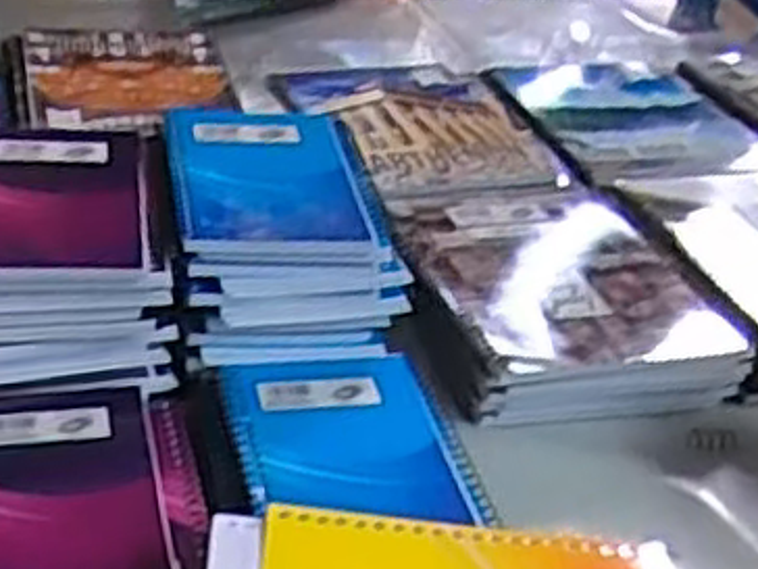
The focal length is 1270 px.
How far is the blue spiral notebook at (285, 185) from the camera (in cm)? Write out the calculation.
Edge pixels: (170, 182), (362, 193)
True size ≈ 8.6 cm
Size in the image = √((362 - 170)² + (193 - 182)²) = 192 px
Depth = focal length · true size / size in the image = 1270 · 8.6 / 192 = 56.9 cm
